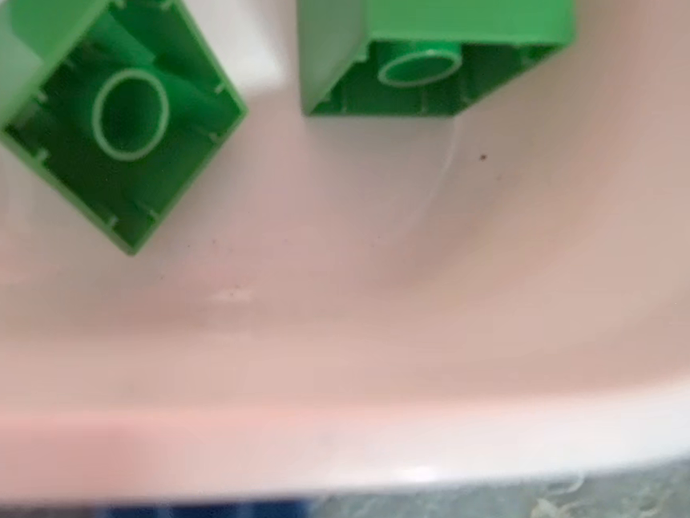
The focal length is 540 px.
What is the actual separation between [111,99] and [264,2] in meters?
0.042

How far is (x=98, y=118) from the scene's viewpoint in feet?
0.237

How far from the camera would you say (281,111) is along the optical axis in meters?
0.105

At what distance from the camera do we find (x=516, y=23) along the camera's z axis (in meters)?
0.085

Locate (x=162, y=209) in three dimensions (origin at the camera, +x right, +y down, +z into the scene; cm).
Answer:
(-3.1, -0.8, 8.6)

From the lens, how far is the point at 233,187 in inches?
3.95

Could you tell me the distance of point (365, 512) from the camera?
108mm

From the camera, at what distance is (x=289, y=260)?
0.334 feet

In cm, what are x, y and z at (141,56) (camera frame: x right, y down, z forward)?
(-3.2, -3.0, 8.0)

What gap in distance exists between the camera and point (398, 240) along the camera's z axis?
0.109 metres

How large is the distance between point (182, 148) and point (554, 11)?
0.191 ft

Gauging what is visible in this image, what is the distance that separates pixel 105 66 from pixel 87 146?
1.1 centimetres

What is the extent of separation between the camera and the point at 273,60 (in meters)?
0.105

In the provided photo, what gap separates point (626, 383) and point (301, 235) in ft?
0.209

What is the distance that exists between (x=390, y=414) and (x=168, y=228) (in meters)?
0.067

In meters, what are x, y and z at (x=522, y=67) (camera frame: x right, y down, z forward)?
(0.026, -0.028, 0.096)

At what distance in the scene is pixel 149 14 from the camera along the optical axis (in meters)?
0.075

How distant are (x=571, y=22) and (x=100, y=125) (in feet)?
0.232
